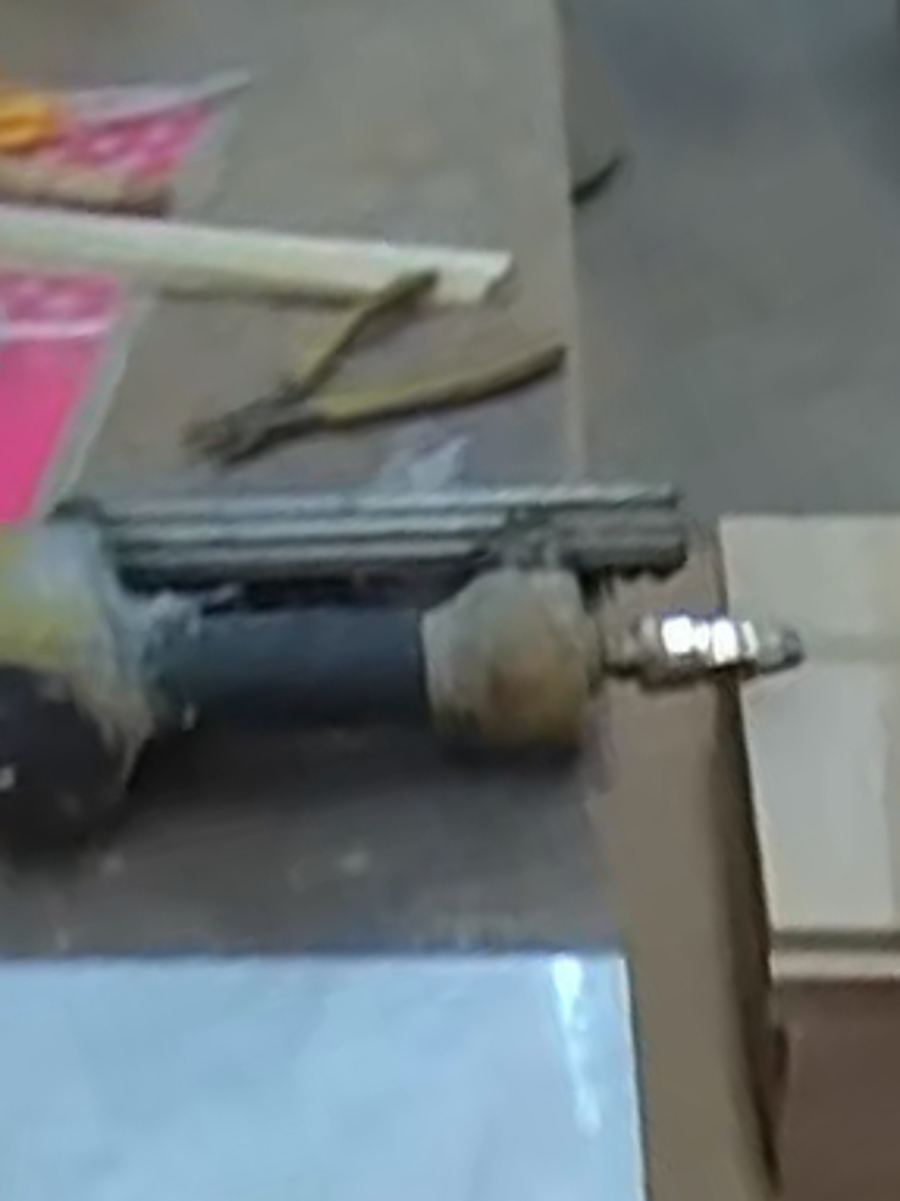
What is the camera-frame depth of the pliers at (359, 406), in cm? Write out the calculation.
Edges: (184, 437), (563, 343)
True size parallel to the image plane ≈ 15.7 cm
Size in the image = √((563 − 184)² + (437 − 343)²) = 390 px
Focal length ≈ 1960 px
Depth = focal length × true size ÷ size in the image = 1960 × 15.7 ÷ 390 = 78.9 cm
